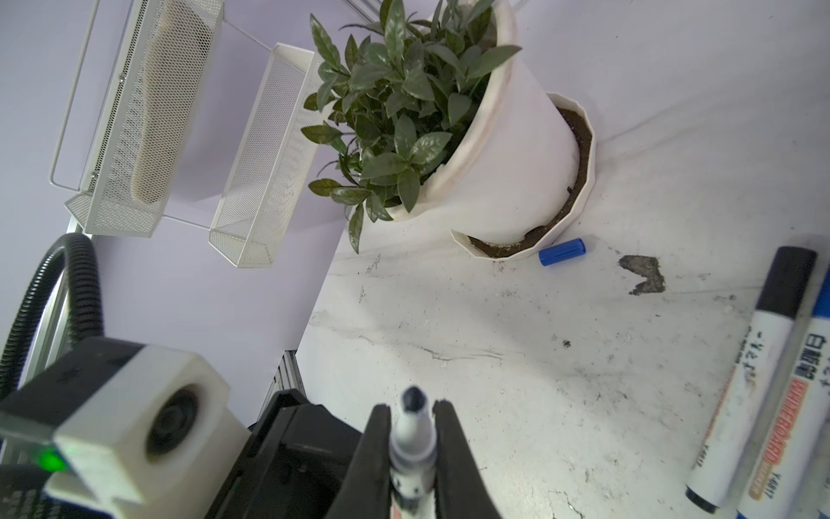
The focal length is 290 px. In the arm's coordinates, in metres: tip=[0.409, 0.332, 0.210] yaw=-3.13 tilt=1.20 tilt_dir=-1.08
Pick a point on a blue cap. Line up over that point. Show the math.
Blue cap: pixel (569, 249)
Going straight down, the gripper lands at: (407, 417)
Error right in the picture: about 0.009 m
Error up in the picture: about 0.115 m
Picture right, in the arm's axes = (cos(yaw), sin(yaw)) = (cos(-3.13), sin(-3.13)) = (-1.000, -0.012)
Picture up, in the arm's axes = (-sin(yaw), cos(yaw)) = (0.012, -1.000)
Move = error right * picture right + error up * picture up = 0.009 * (-1.000, -0.012) + 0.115 * (0.012, -1.000) = (-0.008, -0.115) m
Goal = tip + move = (0.409, 0.332) + (-0.008, -0.115) = (0.401, 0.217) m
Length of the move = sqrt((-0.008)^2 + (-0.115)^2) = 0.115 m
Lined up before moving (within 0.02 m)? 0.115 >= 0.02, so no
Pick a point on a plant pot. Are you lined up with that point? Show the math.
Plant pot: pixel (497, 191)
Going straight down, the gripper lands at: (407, 417)
Error right in the picture: about -0.001 m
Error up in the picture: about 0.136 m
Picture right, in the arm's axes = (cos(yaw), sin(yaw)) = (cos(-3.13), sin(-3.13)) = (-1.000, -0.012)
Picture up, in the arm's axes = (-sin(yaw), cos(yaw)) = (0.012, -1.000)
Move = error right * picture right + error up * picture up = -0.001 * (-1.000, -0.012) + 0.136 * (0.012, -1.000) = (0.003, -0.136) m
Goal = tip + move = (0.409, 0.332) + (0.003, -0.136) = (0.412, 0.196) m
Length of the move = sqrt(0.003^2 + (-0.136)^2) = 0.136 m
Lined up (within 0.02 m)? 0.136 >= 0.02, so no
